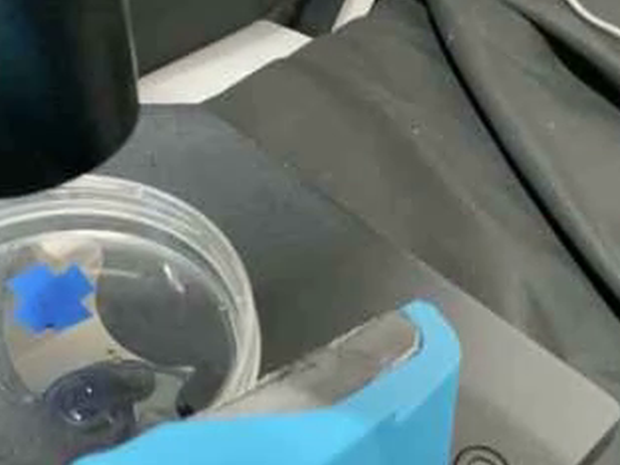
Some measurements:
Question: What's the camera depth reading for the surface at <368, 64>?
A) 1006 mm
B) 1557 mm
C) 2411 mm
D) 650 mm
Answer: D

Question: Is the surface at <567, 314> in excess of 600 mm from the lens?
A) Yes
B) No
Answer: B

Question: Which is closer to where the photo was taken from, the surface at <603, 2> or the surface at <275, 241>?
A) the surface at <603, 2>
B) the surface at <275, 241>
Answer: B

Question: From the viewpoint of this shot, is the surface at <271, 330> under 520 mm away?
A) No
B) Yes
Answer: B

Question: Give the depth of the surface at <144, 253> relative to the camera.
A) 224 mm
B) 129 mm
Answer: A

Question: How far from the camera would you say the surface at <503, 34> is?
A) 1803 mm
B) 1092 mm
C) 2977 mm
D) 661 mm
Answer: D

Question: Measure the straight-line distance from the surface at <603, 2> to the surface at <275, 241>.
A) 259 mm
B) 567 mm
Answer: B

